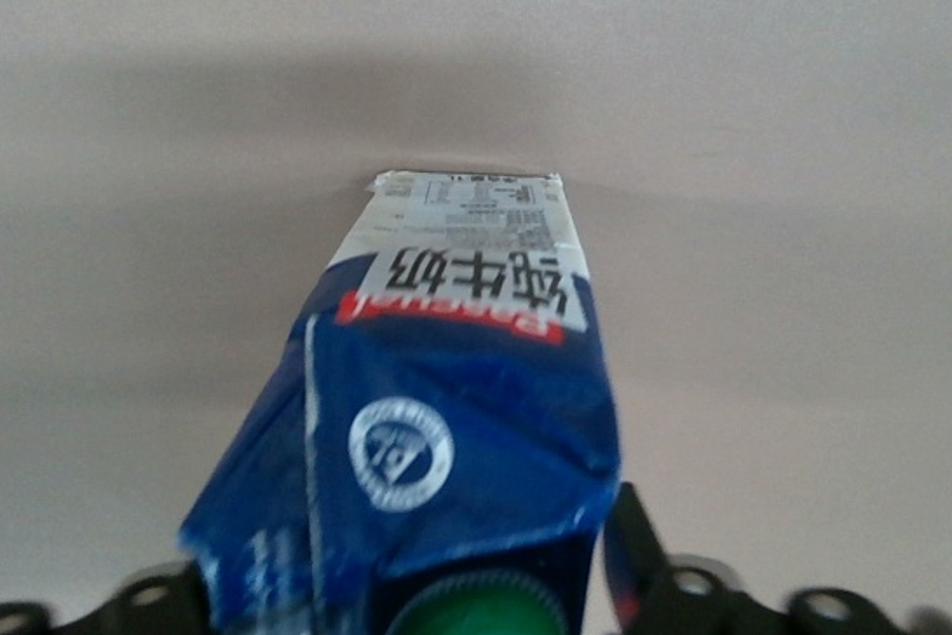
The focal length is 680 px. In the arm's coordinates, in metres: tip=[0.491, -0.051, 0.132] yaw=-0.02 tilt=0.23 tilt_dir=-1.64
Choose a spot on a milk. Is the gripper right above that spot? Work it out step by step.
Milk: pixel (448, 398)
Spot straight below the gripper: (459, 294)
Gap right in the image ≈ 0.005 m
Gap up in the image ≈ 0.049 m (as if seen from straight overhead; perspective puts the point's pixel below the landing spot)
Image right, in the arm's axes = (cos(yaw), sin(yaw)) = (cos(-0.02), sin(-0.02)) = (1.000, -0.020)
Image up, in the arm's axes = (-sin(yaw), cos(yaw)) = (0.020, 1.000)
Move = gap right × image right + gap up × image up = 0.005 × (1.000, -0.020) + 0.049 × (0.020, 1.000) = (0.006, 0.049) m
New position = tip + move = (0.491, -0.051) + (0.006, 0.049) = (0.497, -0.002) m
Length of the move = √(0.006² + 0.049²) = 0.049 m
Lined up (within 0.02 m)? 0.049 ≥ 0.02, so no
